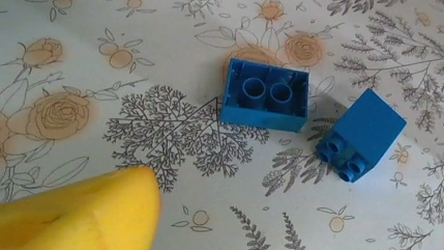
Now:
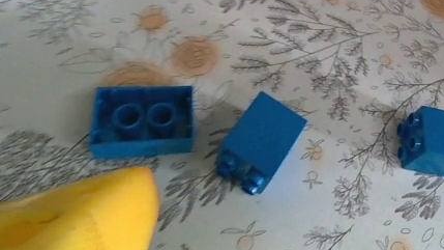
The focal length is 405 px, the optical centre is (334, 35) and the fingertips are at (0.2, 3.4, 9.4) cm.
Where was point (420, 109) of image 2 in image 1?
out of view
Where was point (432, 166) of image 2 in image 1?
out of view
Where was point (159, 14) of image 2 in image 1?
[277, 6]
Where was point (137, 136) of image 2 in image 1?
[258, 107]
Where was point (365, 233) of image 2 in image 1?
[443, 241]
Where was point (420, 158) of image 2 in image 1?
out of view
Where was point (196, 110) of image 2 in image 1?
[308, 94]
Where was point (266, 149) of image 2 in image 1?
[371, 140]
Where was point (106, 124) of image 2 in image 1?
[235, 91]
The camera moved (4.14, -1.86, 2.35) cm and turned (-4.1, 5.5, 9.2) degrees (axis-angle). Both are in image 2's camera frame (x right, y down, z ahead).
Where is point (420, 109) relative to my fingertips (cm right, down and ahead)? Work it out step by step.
In image 1: out of view, so can't triangulate
Depth by eye ≈ 25.7 cm
Right of the camera = (x - centre x) · depth / focal length = (420 - 334) · 25.7 / 405 = 5.5 cm
Down from the camera = (y - centre y) · depth / focal length = (109 - 35) · 25.7 / 405 = 4.7 cm
Offset = (right, down, depth) - fingertips = (5.5, 4.7, 25.7) - (0.2, 3.4, 9.4) = (5.3, 1.3, 16.3) cm
Is that point where the fingertips would close? no
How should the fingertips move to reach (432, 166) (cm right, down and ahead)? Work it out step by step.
In image 1: out of view, so can't triangulate
Depth by eye ≈ 25.5 cm
Right of the camera = (x - centre x) · depth / focal length = (432 - 334) · 25.5 / 405 = 6.2 cm
Down from the camera = (y - centre y) · depth / focal length = (166 - 35) · 25.5 / 405 = 8.2 cm
Offset = (right, down, depth) - fingertips = (6.2, 8.2, 25.5) - (0.2, 3.4, 9.4) = (6.0, 4.8, 16.1) cm
Is that point where the fingertips would close? no
